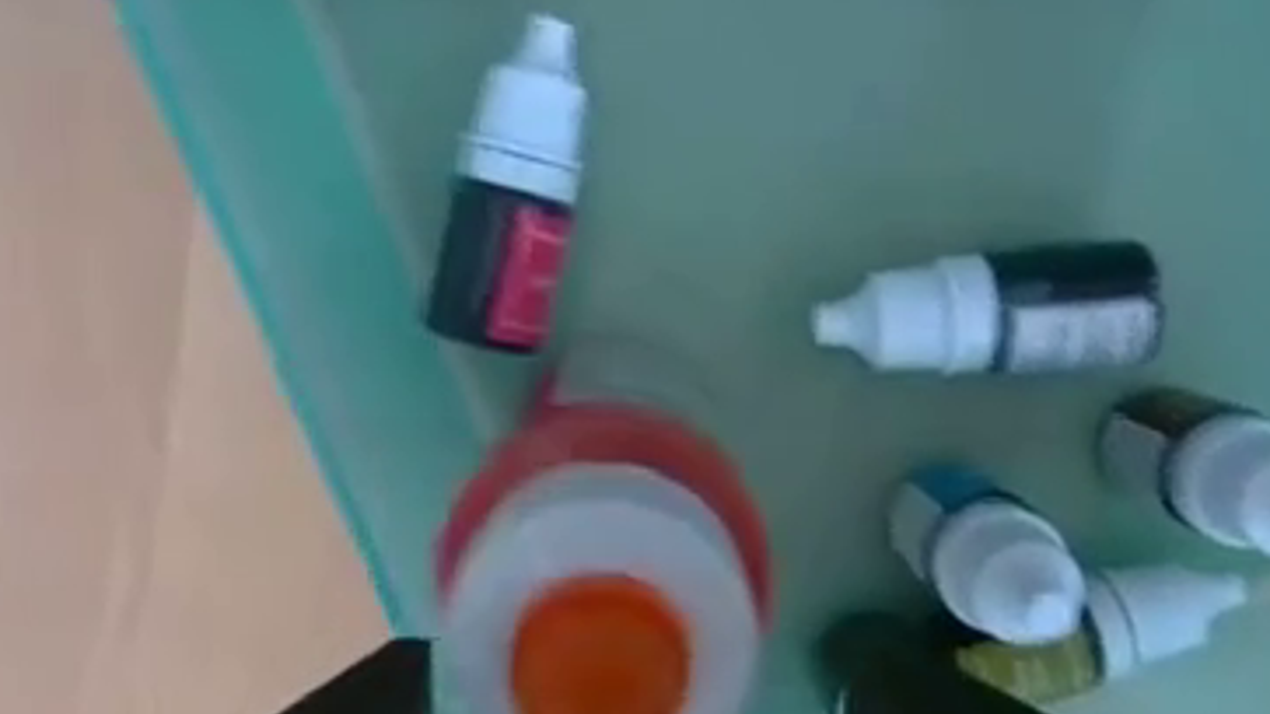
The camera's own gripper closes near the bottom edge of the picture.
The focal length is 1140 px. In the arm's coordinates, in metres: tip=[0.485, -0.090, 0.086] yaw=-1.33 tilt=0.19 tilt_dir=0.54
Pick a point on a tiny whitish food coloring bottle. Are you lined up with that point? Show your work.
Tiny whitish food coloring bottle: at (1240, 474)
Spot straight below the gripper: (649, 696)
Error right in the picture ~ 0.078 m
Error up in the picture ~ 0.016 m
Picture right, in the arm's axes = (cos(yaw), sin(yaw)) = (cos(-1.33), sin(-1.33)) = (0.238, -0.971)
Picture up, in the arm's axes = (-sin(yaw), cos(yaw)) = (0.971, 0.238)
Move = error right * picture right + error up * picture up = 0.078 * (0.238, -0.971) + 0.016 * (0.971, 0.238) = (0.034, -0.072) m
New position = tip + move = (0.485, -0.090) + (0.034, -0.072) = (0.519, -0.162) m
Length of the move = sqrt(0.034**2 + (-0.072)**2) = 0.080 m
Lined up (within 0.02 m)? 0.080 >= 0.02, so no
